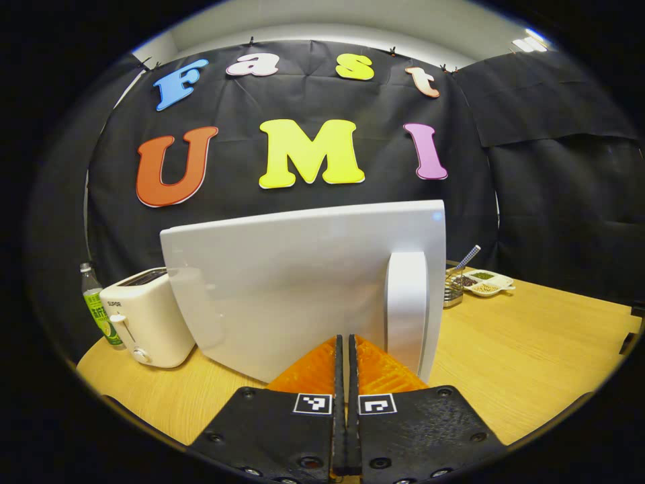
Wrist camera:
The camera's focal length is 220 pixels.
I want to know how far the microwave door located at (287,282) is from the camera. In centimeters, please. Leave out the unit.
15.2
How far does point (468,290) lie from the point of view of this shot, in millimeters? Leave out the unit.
417
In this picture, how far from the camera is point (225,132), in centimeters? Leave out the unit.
55.4
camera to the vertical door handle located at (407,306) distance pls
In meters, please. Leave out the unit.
0.107
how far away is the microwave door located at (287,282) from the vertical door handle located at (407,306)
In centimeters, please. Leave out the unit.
8.6
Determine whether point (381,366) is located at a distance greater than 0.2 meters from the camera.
no
